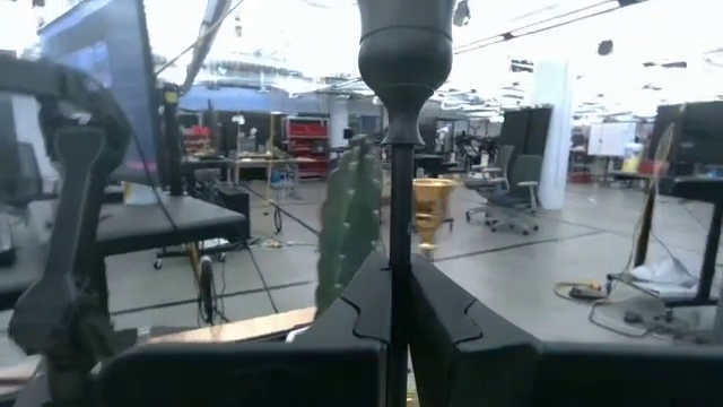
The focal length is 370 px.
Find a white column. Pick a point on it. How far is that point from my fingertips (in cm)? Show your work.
Where the fingertips would meet: pixel (398, 270), depth: about 10.9 cm
White column: pixel (554, 74), depth: about 484.6 cm
Ahead = object depth - fingertip depth = 484.6 - 10.9 = 473.7 cm
Right of the fingertips: about 252.0 cm
Down from the fingertips: about -177.0 cm
Distance = sqrt(ahead^2 + right^2 + down^2) = sqrt(473.7^2 + 252.0^2 + (-177.0)^2) = 565.0 cm
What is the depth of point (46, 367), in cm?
47.6
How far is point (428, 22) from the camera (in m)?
0.093
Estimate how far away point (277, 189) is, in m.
5.145
